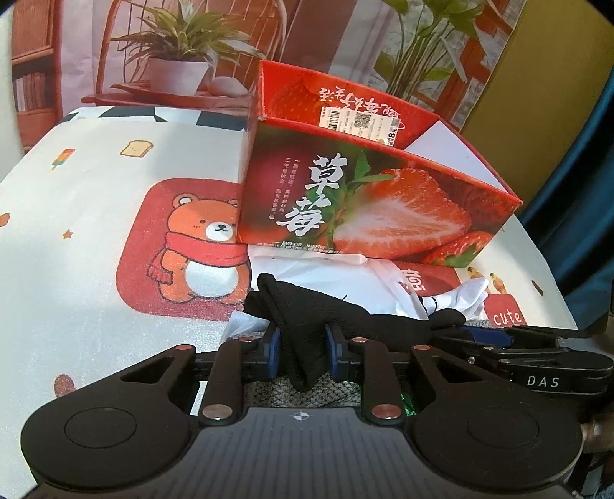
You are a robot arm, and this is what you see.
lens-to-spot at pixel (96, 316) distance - 0.181 m
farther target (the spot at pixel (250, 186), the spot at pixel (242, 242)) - The spot at pixel (242, 242)
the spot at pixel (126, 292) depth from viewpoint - 0.204 m
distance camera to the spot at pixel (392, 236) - 0.283 m
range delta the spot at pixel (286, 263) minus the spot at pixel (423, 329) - 0.067 m
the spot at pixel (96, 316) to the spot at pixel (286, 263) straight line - 0.176 m
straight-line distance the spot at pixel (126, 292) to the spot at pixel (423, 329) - 0.238 m
